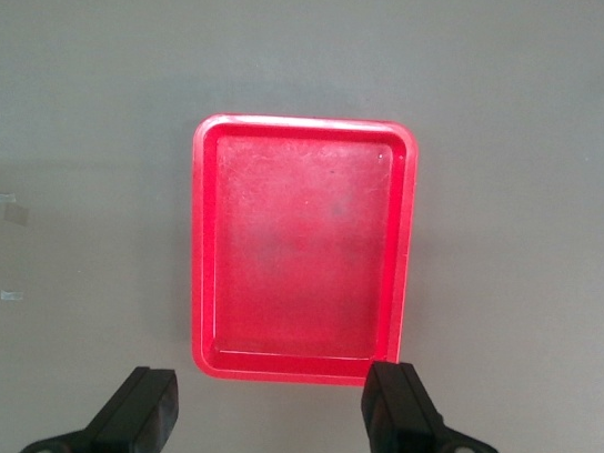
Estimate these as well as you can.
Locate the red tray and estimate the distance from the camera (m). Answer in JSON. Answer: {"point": [304, 253], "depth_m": 0.551}
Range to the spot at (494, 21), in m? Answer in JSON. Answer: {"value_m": 0.506}
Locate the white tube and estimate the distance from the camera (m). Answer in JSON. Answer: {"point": null, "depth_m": null}
